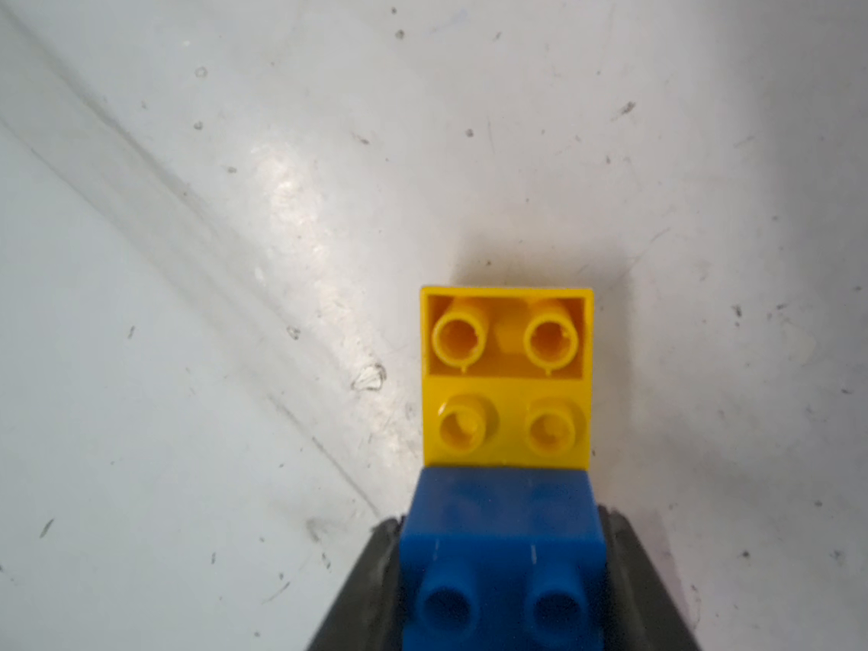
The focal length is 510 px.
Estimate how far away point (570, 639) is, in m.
0.071
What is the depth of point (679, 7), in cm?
10.0
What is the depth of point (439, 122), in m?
0.106
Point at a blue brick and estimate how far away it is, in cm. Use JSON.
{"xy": [501, 545], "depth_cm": 7.5}
